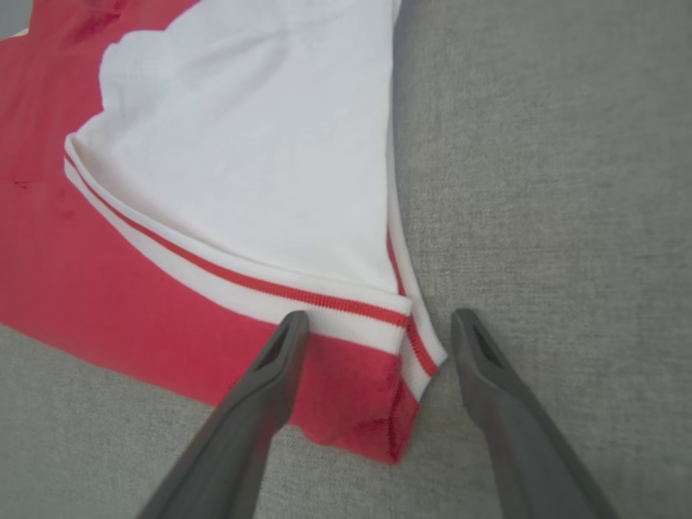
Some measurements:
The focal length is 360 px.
The camera sees the surface at (161,333) at a depth of 5.6 inches.
From the viewpoint of this photo, the surface at (328,346) is 4.4 inches away.
Checking the surface at (275,140) against the surface at (522,116), the one with less depth is the surface at (522,116).
